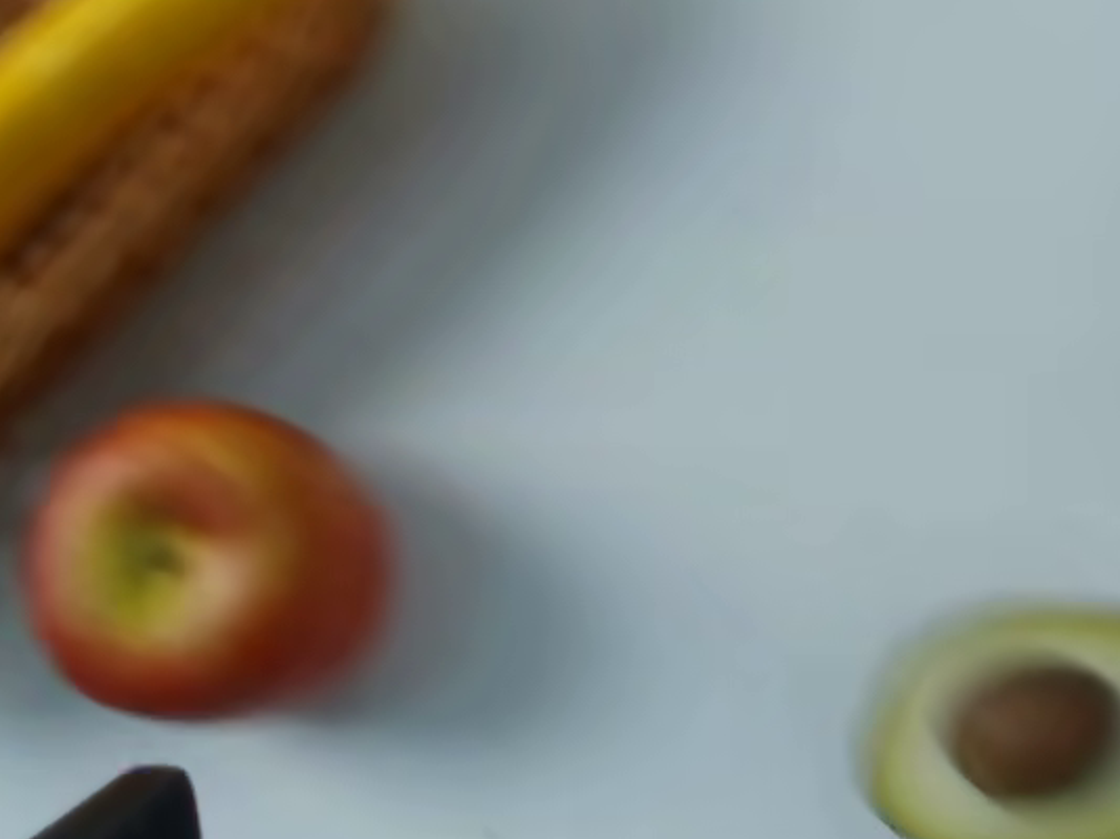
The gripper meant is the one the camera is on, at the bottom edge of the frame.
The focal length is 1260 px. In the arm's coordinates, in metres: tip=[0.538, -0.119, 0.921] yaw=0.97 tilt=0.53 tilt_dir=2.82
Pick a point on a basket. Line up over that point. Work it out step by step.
Basket: at (74, 273)
Spot straight below the gripper: (796, 692)
Error right in the image ≈ -0.184 m
Error up in the image ≈ 0.111 m
Image right, in the arm's axes = (cos(yaw), sin(yaw)) = (cos(0.97), sin(0.97)) = (0.565, 0.825)
Image up, in the arm's axes = (-sin(yaw), cos(yaw)) = (-0.825, 0.565)
Move = error right · image right + error up · image up = -0.184 · (0.565, 0.825) + 0.111 · (-0.825, 0.565) = (-0.196, -0.089) m
Goal = tip + move = (0.538, -0.119) + (-0.196, -0.089) = (0.342, -0.208) m
Length of the move = √((-0.196)² + (-0.089)²) = 0.215 m
Lined up to begin with (within 0.02 m)? 0.215 ≥ 0.02, so no
